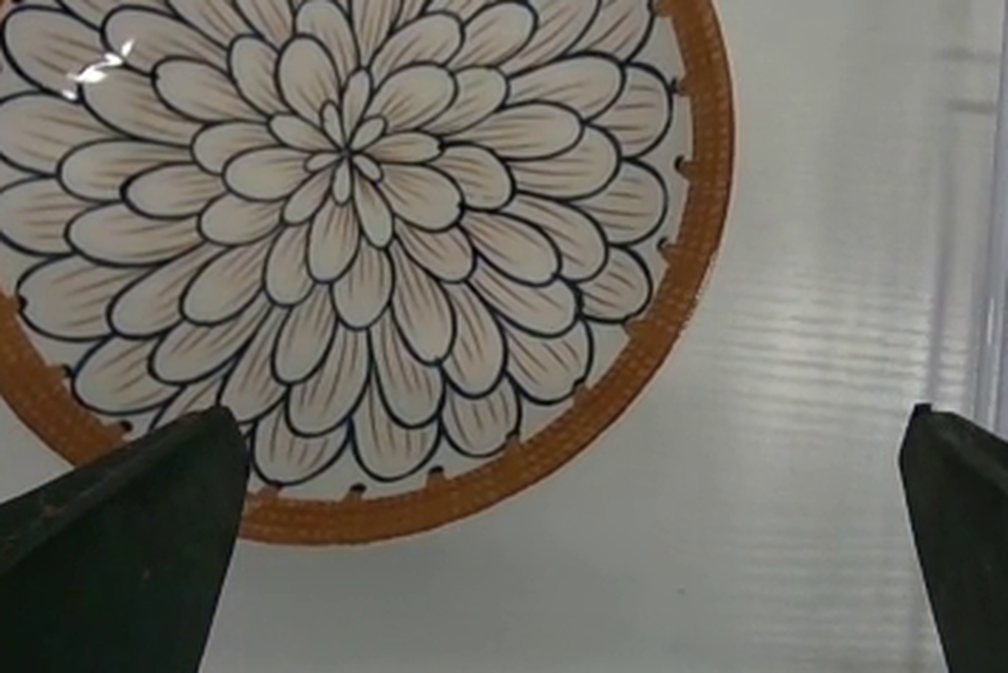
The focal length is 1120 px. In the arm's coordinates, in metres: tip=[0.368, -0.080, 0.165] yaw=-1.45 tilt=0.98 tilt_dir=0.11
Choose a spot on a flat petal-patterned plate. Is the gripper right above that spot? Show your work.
Flat petal-patterned plate: at (325, 137)
Where the gripper would land: (587, 425)
Error right in the image ≈ -0.071 m
Error up in the image ≈ 0.079 m
Image right, in the arm's axes = (cos(yaw), sin(yaw)) = (cos(-1.45), sin(-1.45)) = (0.121, -0.993)
Image up, in the arm's axes = (-sin(yaw), cos(yaw)) = (0.993, 0.121)
Move = error right · image right + error up · image up = -0.071 · (0.121, -0.993) + 0.079 · (0.993, 0.121) = (0.070, 0.080) m
Goal = tip + move = (0.368, -0.080) + (0.070, 0.080) = (0.438, 0.000) m
Length of the move = √(0.070² + 0.080²) = 0.106 m
Lined up (within 0.02 m)? 0.106 ≥ 0.02, so no
